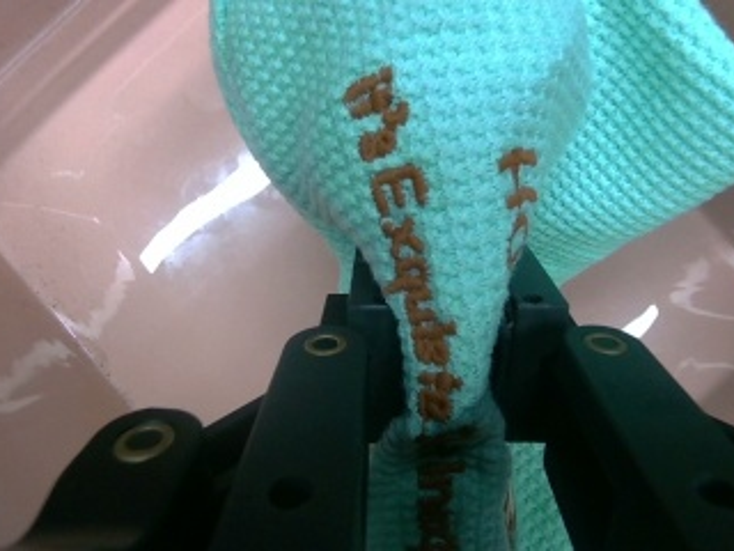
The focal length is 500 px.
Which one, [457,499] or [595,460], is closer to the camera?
[595,460]

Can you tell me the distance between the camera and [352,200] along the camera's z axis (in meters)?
0.081

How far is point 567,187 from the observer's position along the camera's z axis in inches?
3.91

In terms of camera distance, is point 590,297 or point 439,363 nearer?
point 439,363

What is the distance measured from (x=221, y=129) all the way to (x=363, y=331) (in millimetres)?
108

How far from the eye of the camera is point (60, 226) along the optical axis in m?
0.169

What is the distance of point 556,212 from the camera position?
4.05 inches

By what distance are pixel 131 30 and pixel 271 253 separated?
85 millimetres

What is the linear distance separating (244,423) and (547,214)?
2.87 inches

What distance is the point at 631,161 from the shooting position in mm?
94

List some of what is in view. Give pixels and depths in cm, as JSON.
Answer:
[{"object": "cloth", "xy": [432, 113], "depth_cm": 7.4}]

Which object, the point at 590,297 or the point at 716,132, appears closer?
the point at 716,132

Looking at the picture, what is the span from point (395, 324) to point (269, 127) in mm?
43

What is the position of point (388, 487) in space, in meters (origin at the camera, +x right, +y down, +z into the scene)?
(0.004, 0.037, 0.086)

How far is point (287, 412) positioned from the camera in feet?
0.208

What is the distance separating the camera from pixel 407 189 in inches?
3.03

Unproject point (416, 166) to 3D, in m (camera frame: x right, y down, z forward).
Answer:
(0.008, -0.017, 0.076)

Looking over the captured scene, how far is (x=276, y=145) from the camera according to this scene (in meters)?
0.094
